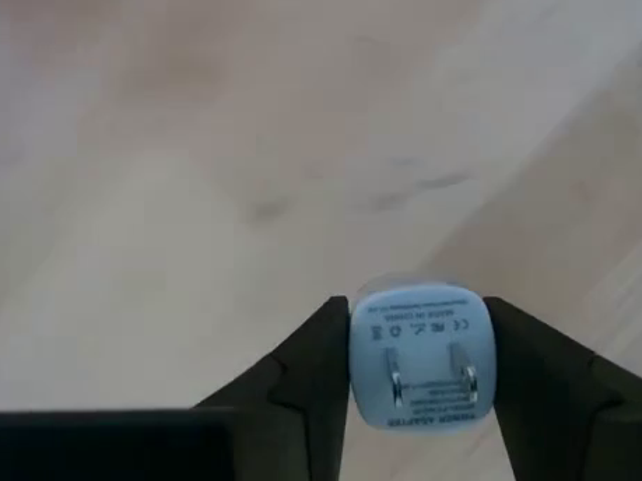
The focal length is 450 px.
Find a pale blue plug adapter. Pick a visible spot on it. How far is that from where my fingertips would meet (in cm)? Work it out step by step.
Where the fingertips would meet: pixel (413, 314), depth ≈ 11.0 cm
Pale blue plug adapter: pixel (420, 355), depth ≈ 9.0 cm
Forward = object depth − fingertip depth = 9.0 − 11.0 = -2.0 cm
Right of the fingertips ≈ 0.0 cm
Down from the fingertips ≈ 0.5 cm
Total distance = √(forward² + right² + down²) = √((-2.0)² + 0.0² + 0.5²) = 2.1 cm
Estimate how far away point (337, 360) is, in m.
0.081
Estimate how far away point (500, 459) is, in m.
0.153
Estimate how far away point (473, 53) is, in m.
0.146
